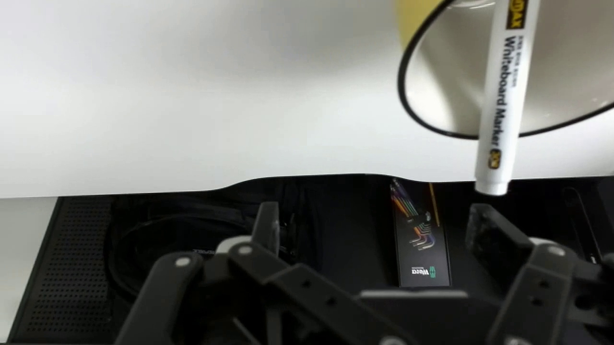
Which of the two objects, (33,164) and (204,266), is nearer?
(204,266)

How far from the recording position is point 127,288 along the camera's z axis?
455mm

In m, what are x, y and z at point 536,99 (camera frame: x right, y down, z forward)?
(0.097, -0.032, 0.150)

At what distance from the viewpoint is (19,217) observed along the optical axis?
74.7 centimetres

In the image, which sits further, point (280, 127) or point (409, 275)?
point (409, 275)

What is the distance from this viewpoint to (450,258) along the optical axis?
0.645 metres

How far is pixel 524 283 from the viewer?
0.091 metres

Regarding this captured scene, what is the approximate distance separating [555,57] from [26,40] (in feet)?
0.955

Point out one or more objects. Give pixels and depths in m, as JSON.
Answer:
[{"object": "dark Wera box", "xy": [422, 245], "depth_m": 0.654}]

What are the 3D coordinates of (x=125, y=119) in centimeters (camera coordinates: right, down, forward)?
(-15.5, -4.7, 29.7)

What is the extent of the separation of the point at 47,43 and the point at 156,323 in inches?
8.85

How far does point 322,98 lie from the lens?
0.271 metres

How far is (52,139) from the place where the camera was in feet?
1.067

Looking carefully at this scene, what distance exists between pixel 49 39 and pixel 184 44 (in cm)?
8.3

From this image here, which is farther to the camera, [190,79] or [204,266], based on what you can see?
[190,79]

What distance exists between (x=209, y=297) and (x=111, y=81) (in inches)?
8.35

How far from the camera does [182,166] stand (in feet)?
1.222

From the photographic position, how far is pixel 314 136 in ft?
1.047
